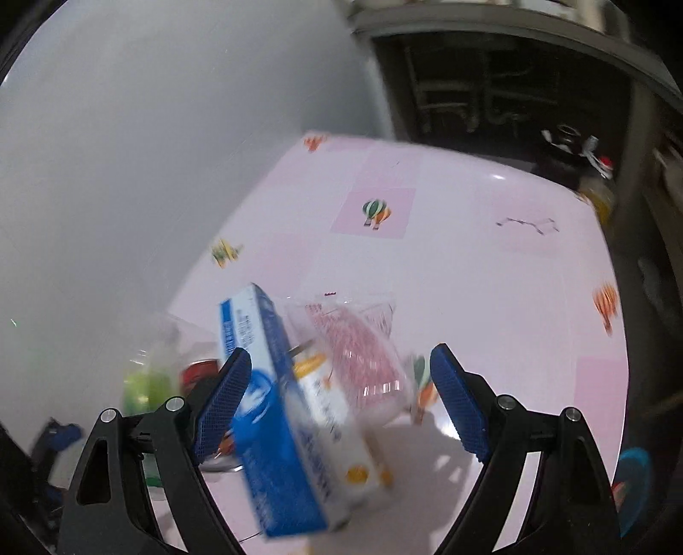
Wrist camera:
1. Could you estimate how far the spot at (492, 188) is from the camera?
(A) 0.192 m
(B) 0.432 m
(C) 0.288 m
(C) 0.288 m
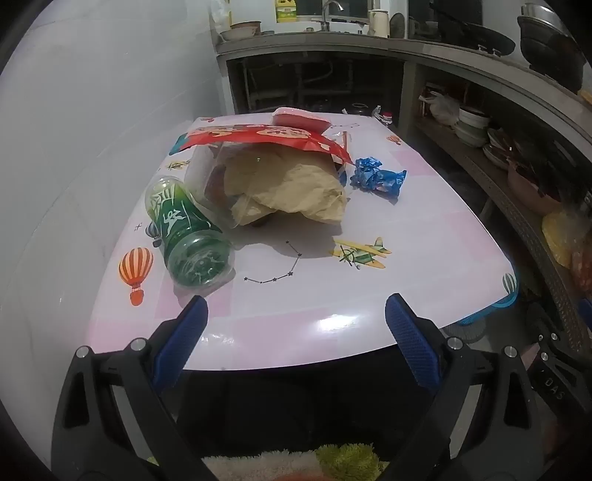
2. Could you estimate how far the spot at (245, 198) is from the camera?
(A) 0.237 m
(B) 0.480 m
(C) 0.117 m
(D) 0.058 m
(A) 0.237 m
